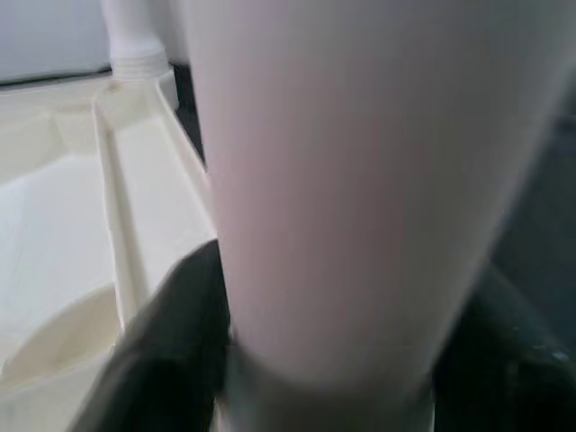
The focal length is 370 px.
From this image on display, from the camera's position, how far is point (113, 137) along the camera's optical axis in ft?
0.896

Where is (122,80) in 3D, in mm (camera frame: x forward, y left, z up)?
(294, 134, 106)

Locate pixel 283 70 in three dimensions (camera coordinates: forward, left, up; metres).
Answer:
(0.044, 0.001, 0.017)

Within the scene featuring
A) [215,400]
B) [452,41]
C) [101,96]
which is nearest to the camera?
[452,41]

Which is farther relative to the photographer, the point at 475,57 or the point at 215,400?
the point at 215,400

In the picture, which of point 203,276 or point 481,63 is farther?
point 203,276

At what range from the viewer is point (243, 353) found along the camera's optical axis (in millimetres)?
62

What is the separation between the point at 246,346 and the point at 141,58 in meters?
0.296

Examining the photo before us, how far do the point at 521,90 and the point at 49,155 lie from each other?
0.291m

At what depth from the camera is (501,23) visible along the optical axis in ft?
0.127

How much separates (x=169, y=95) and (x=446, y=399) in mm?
308

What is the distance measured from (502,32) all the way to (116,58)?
12.30 inches

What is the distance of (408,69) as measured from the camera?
0.041 meters

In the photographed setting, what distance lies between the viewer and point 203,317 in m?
0.059

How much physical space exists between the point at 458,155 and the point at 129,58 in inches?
12.12

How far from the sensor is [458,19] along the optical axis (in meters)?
0.038

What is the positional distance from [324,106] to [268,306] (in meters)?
0.030

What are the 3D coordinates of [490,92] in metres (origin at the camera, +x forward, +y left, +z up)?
(0.042, -0.024, 0.014)

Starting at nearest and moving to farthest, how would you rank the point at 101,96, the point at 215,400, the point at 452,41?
1. the point at 452,41
2. the point at 215,400
3. the point at 101,96

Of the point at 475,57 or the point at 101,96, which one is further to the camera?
the point at 101,96

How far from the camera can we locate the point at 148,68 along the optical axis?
0.298 meters

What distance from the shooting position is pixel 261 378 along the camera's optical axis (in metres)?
0.061

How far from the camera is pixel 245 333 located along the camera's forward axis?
0.060m
